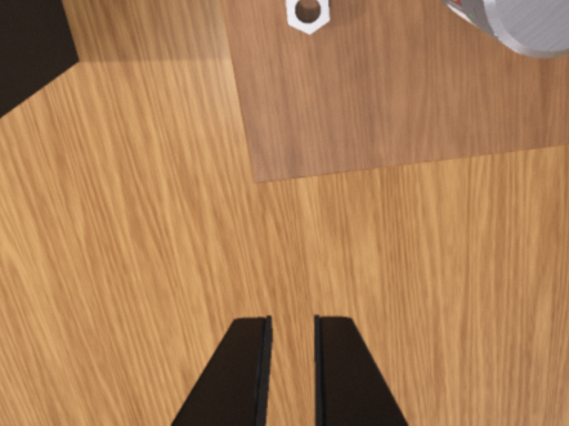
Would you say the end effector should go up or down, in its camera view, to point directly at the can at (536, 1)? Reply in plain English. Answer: Shift up, then it points at the can at (536, 1).
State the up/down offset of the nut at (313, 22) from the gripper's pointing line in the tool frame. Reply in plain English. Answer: Roughly 0.8 cm up.
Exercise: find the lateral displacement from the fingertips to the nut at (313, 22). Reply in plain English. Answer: 0.6 cm to the right to line up with the nut at (313, 22).
